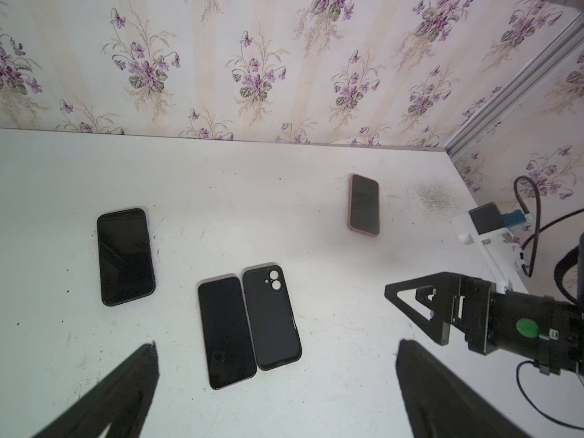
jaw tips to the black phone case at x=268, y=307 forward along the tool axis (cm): 25.1
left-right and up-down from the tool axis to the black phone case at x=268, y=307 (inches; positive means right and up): -0.6, -9.2
